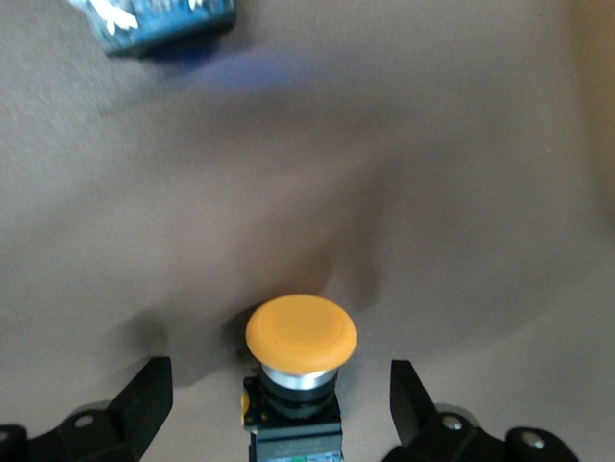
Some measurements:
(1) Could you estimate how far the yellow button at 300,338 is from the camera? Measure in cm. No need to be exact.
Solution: Along the camera's viewing axis, the yellow button at 300,338 is 13 cm out.
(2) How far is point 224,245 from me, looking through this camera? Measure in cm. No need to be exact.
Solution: The distance from the camera to point 224,245 is 13 cm.
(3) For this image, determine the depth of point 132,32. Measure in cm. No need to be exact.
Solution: The camera's distance to point 132,32 comes out to 9 cm.
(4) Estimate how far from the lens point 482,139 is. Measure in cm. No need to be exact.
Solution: Point 482,139 sits 14 cm from the camera.
